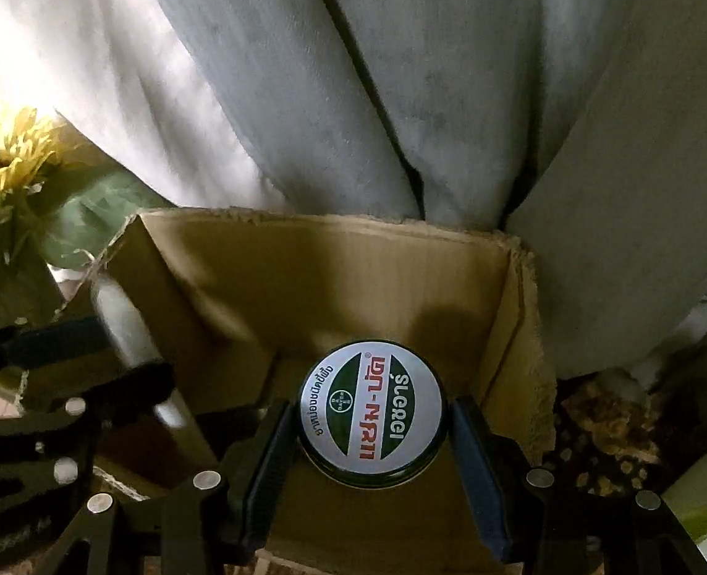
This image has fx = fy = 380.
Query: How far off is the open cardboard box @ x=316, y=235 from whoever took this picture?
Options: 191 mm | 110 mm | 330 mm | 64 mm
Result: 191 mm
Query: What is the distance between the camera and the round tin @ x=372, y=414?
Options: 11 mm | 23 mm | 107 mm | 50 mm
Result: 107 mm
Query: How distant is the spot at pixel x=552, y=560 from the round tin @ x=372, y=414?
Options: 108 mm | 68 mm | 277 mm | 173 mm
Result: 68 mm
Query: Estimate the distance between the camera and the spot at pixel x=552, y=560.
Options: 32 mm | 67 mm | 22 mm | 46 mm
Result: 46 mm
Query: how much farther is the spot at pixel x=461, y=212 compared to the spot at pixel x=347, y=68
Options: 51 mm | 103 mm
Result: 51 mm
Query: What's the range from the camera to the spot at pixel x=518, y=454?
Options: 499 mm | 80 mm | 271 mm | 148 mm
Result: 80 mm
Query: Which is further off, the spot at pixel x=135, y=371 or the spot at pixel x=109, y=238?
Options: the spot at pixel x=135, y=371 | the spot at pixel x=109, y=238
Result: the spot at pixel x=109, y=238
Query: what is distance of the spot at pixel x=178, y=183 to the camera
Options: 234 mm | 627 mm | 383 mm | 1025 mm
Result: 234 mm
